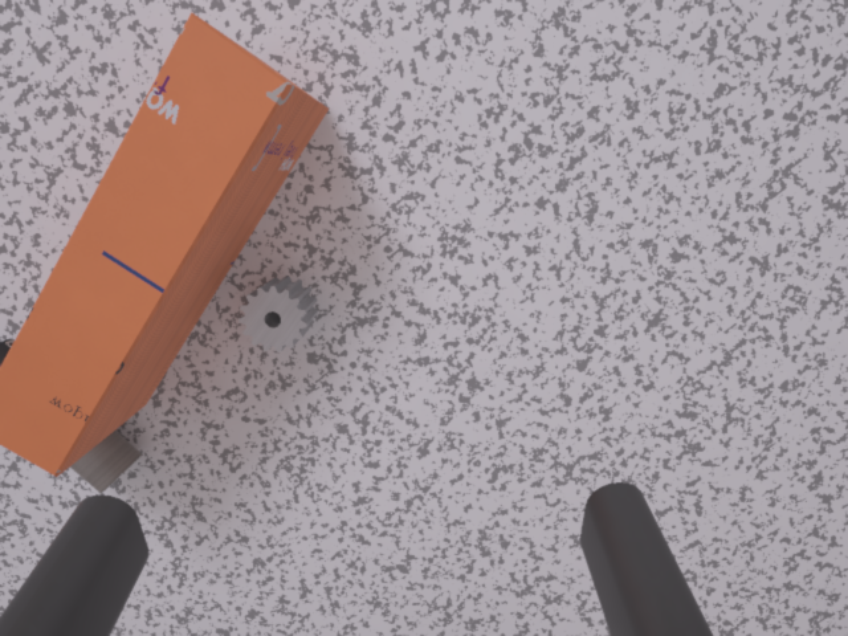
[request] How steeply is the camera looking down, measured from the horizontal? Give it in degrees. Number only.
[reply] 76
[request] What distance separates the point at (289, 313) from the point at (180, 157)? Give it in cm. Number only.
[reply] 6.9
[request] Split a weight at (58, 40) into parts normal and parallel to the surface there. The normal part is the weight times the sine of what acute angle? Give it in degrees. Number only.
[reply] 90
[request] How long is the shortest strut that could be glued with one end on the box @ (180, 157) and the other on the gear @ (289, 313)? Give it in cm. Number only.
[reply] 1.4
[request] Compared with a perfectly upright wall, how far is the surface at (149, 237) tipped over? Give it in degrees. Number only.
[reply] 90
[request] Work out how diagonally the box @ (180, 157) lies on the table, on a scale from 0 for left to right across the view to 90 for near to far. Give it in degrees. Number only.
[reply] 55
